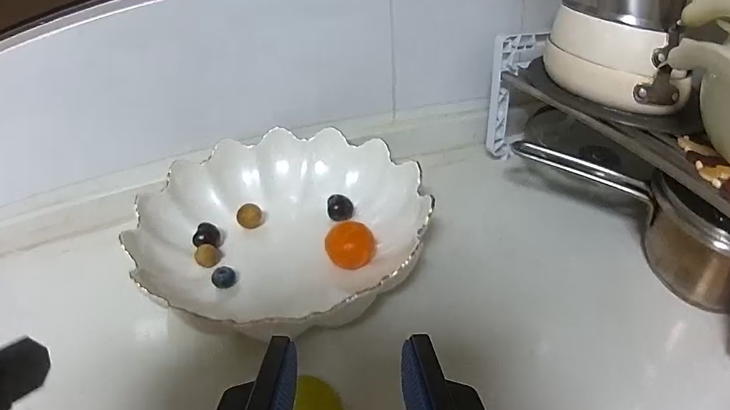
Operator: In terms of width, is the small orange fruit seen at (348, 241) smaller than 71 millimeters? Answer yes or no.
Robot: Yes
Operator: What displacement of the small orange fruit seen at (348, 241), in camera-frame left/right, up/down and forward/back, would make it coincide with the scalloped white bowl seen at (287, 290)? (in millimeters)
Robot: 54 left, then 45 down, then 0 forward
